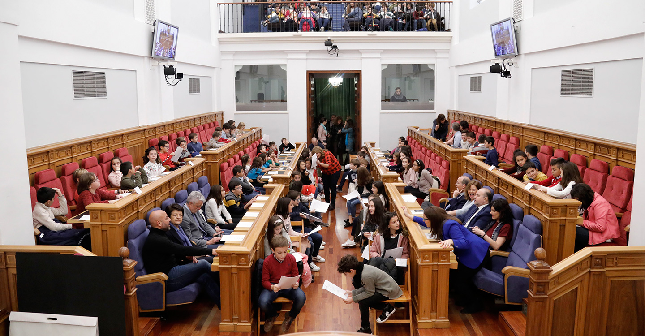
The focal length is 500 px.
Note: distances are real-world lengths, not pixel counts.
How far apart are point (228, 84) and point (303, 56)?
2.40 meters

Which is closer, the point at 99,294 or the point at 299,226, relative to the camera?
the point at 99,294

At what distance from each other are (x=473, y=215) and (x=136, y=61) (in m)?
7.05

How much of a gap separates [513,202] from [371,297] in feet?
6.89

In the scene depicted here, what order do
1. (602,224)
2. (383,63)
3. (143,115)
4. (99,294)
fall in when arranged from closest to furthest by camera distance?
(99,294) → (602,224) → (143,115) → (383,63)

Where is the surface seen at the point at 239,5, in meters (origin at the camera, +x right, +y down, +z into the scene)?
(-2.63, -5.14, 15.73)

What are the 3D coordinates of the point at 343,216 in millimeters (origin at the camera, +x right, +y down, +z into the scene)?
(391, 884, 9117)

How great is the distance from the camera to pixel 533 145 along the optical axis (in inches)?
311

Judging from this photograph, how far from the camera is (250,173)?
8961 millimetres

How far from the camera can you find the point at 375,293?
4496mm

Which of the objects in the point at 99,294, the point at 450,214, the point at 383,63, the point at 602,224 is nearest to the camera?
the point at 99,294

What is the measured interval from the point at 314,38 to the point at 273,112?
99.1 inches

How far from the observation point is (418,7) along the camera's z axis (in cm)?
1530

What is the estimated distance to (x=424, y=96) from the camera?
1514 cm

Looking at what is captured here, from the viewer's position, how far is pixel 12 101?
4.29m

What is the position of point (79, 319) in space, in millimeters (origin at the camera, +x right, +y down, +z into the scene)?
(-1838, 1147, 3756)

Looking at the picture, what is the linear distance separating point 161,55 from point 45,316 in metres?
7.16

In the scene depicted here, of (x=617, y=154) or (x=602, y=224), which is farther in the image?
(x=617, y=154)

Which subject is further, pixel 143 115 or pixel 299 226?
pixel 143 115

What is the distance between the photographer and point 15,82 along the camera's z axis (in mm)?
4320

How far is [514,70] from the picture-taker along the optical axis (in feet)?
32.8

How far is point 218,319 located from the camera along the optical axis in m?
4.79

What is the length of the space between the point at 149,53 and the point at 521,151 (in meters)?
7.14
